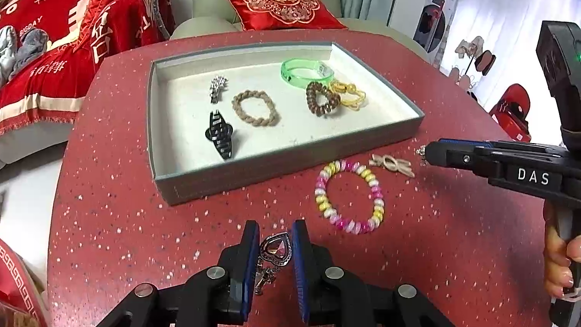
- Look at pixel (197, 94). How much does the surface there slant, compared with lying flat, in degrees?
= 0
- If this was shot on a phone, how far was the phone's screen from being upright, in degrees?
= 48
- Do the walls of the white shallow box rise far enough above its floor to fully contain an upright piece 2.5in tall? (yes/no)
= no
